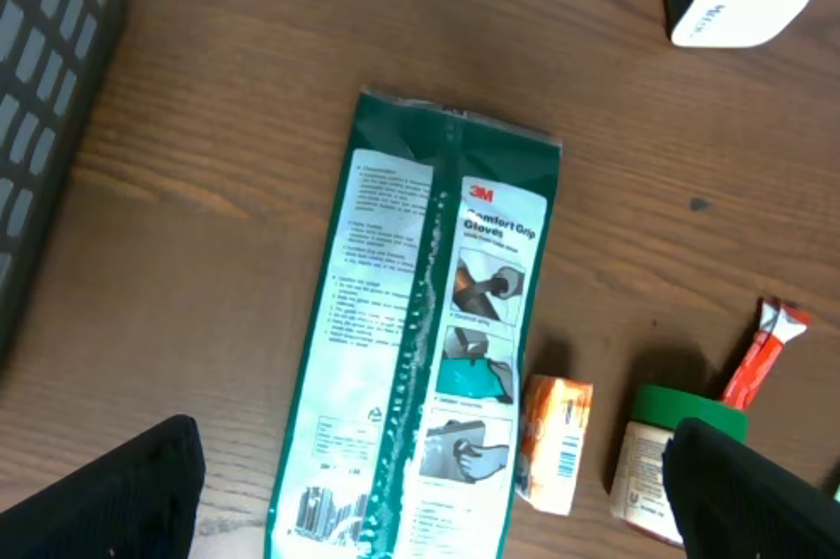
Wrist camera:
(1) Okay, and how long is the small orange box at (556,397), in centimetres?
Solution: 7.4
